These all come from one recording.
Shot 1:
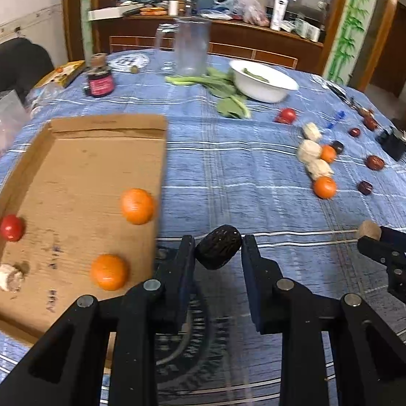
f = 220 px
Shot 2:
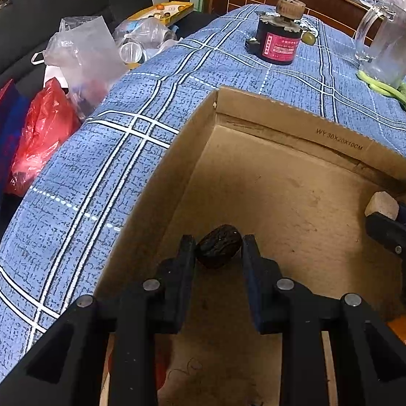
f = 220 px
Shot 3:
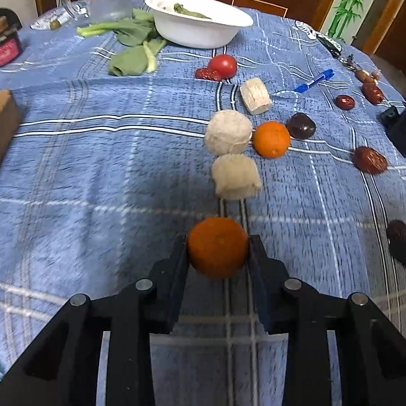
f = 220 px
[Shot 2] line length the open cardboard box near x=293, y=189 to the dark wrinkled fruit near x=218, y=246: 7.4 cm
